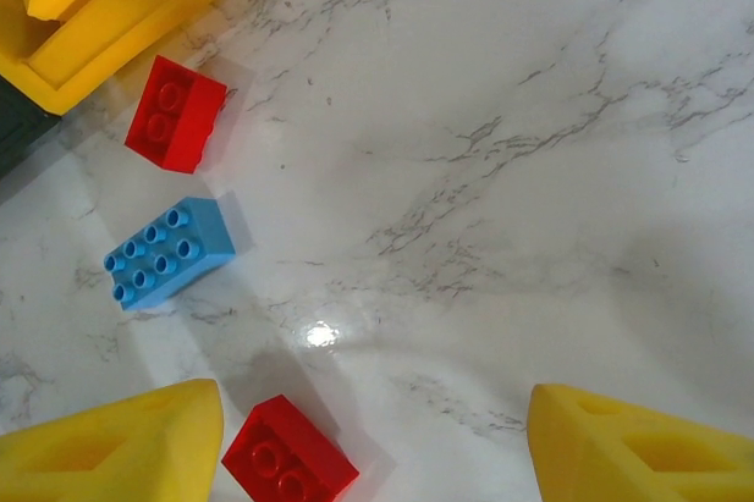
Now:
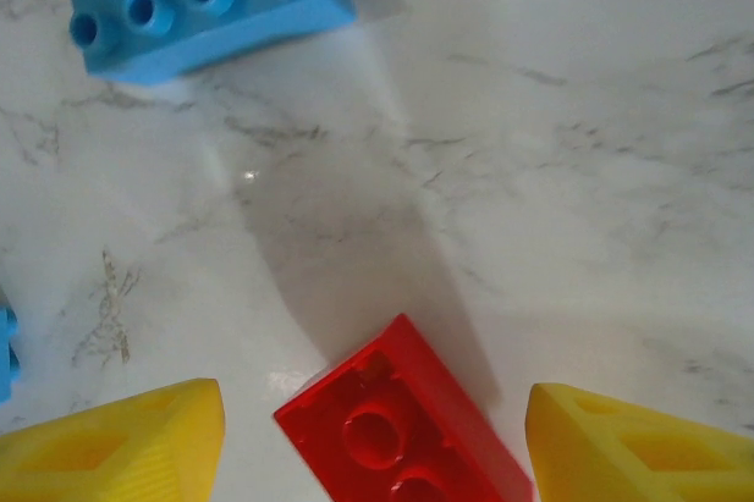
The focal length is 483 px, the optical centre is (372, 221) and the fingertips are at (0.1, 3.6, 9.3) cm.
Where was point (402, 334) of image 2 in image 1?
[277, 405]
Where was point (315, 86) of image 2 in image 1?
[225, 289]
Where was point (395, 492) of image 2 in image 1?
[280, 485]
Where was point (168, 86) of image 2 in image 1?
[163, 304]
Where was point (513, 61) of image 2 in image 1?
[300, 258]
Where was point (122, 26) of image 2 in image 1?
[134, 287]
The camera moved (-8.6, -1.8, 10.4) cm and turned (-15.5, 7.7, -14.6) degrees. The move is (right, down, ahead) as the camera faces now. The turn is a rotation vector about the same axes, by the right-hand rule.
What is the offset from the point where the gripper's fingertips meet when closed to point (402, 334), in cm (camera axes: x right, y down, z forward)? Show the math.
Match in image 1: (277, 405)
Lens distortion: small
Without the rotation = (277, 405) rotated by (15.5, -7.7, 14.6) degrees = (188, 235)
Shift in x = 188 - 402 = -214 px
Pixels from centre = 188 - 372 = -184 px
Depth = (focal length * move right - pixels from centre * move ahead) / shift = (483 * (-8.6) - (-184) * 10.4) / (-214) = (-4153.8 - (-1913.6)) / (-214) = -2240.2 / (-214) = 10.5 cm
Right of the camera = (x - centre x) * depth / focal length = (402 - 372) * 10.5 / 483 = 0.7 cm
Down from the camera = (y - centre y) * depth / focal length = (334 - 221) * 10.5 / 483 = 2.5 cm
Offset = (right, down, depth) - fingertips = (0.7, 2.5, 10.5) - (0.1, 3.6, 9.3) = (0.6, -1.1, 1.2) cm
Between the fingers? no
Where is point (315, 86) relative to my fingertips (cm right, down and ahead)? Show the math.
Match in image 1: (225, 289)
Lens distortion: small
Without the rotation = (225, 289) rotated by (15.5, -7.7, 14.6) degrees = (153, 108)
Shift in x = 153 - 315 = -162 px
Pixels from centre = 153 - 372 = -219 px
Depth = (focal length * move right - pixels from centre * move ahead) / shift = (483 * (-8.6) - (-219) * 10.4) / (-162) = (-4153.8 - (-2277.6)) / (-162) = -1876.2 / (-162) = 11.6 cm
Right of the camera = (x - centre x) * depth / focal length = (315 - 372) * 11.6 / 483 = -1.4 cm
Down from the camera = (y - centre y) * depth / focal length = (86 - 221) * 11.6 / 483 = -3.2 cm
Offset = (right, down, depth) - fingertips = (-1.4, -3.2, 11.6) - (0.1, 3.6, 9.3) = (-1.5, -6.8, 2.3) cm
Between the fingers? no
